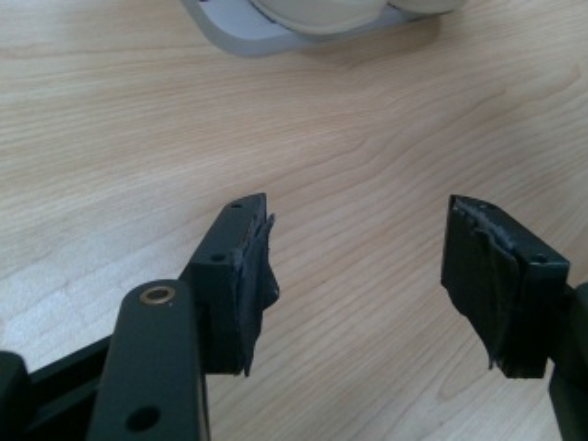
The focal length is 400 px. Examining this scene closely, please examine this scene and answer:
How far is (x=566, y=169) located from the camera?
0.948ft

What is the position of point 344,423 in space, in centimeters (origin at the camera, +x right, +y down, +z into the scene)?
(2.1, 8.2, 16.0)

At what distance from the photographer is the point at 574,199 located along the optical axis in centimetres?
27.7

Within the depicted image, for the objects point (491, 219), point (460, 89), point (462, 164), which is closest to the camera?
point (491, 219)

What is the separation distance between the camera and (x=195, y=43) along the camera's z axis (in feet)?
0.708

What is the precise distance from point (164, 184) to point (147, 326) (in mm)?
121

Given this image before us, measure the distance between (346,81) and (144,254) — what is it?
158 mm

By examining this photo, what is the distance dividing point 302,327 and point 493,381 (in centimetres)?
10.3

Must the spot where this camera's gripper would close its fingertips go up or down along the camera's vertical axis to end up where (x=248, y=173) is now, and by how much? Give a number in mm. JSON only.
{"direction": "up", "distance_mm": 24}

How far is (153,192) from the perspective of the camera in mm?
173

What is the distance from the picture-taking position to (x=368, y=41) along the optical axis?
0.268m

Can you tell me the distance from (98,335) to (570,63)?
444mm

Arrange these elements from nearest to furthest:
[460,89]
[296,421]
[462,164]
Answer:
[296,421] < [462,164] < [460,89]

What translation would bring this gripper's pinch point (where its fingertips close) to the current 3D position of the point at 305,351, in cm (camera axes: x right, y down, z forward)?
(-1.1, 5.3, 5.6)

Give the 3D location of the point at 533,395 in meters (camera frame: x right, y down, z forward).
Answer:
(0.123, 0.090, 0.196)

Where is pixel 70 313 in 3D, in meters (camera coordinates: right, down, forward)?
(-0.078, 0.033, 0.145)

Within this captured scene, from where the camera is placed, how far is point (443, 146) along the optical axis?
25.0 cm

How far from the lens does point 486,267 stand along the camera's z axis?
83 mm

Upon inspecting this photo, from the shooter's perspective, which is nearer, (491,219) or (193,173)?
(491,219)

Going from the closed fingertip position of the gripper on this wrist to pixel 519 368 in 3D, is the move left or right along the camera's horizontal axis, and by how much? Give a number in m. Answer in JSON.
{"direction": "right", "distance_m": 0.028}

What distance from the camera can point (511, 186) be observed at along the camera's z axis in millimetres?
258

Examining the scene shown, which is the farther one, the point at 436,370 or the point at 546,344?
the point at 436,370

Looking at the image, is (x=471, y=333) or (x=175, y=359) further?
(x=471, y=333)

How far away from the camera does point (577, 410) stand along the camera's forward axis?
0.205 ft

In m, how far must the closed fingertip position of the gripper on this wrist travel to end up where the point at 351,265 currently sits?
0.084

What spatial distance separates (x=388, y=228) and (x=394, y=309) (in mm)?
43

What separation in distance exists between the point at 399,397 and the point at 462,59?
25.3cm
